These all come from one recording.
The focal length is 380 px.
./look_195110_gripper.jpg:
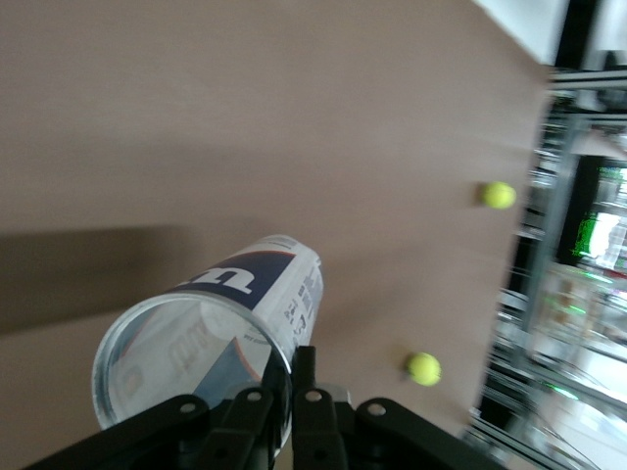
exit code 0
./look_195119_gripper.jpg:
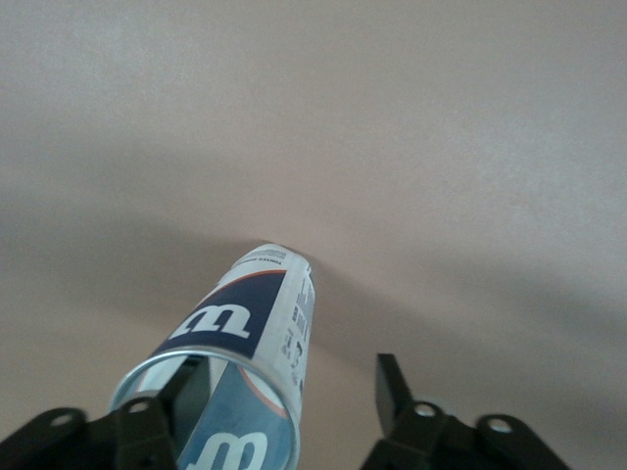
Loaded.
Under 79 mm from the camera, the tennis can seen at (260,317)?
No
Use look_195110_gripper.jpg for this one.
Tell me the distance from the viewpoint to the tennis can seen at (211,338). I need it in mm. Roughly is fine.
Roughly 208 mm.
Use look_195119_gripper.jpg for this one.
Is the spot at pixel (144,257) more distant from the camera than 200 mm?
Yes
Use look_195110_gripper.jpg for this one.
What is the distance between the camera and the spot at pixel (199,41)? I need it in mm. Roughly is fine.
The spot at pixel (199,41) sits about 350 mm away.
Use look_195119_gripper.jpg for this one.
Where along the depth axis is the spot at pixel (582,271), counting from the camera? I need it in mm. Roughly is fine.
Estimated at 337 mm.
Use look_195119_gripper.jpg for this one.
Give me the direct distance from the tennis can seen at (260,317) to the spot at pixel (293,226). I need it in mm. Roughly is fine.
Around 164 mm, point to point.
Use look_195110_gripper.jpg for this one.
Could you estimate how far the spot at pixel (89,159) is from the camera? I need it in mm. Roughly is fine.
Around 307 mm.
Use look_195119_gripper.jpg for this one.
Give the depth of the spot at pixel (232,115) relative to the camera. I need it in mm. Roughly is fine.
The depth is 320 mm.
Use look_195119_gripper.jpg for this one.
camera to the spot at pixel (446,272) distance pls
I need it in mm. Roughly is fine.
Somewhere near 341 mm.
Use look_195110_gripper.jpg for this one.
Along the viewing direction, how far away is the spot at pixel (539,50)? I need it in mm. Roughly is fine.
Looks like 1026 mm.
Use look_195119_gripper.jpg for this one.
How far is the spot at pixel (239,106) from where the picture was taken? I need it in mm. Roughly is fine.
That's 318 mm.
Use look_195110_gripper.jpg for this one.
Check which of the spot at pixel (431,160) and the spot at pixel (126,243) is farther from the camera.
The spot at pixel (431,160) lies farther out.
